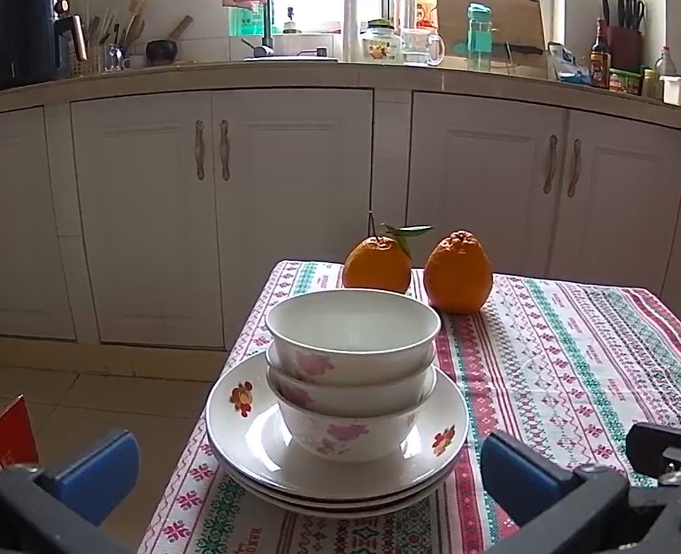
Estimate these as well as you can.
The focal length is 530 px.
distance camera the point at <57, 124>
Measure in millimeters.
Close to 1162 millimeters.

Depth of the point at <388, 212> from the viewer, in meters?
That's 1.250 meters.

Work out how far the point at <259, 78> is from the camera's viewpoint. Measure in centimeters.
The camera is 111.6 centimeters from the point at <259, 78>.

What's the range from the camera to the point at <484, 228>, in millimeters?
It's about 1257 millimeters away.

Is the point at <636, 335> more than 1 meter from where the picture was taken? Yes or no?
No

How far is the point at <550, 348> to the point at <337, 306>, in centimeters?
Best guess: 28.8 centimeters.

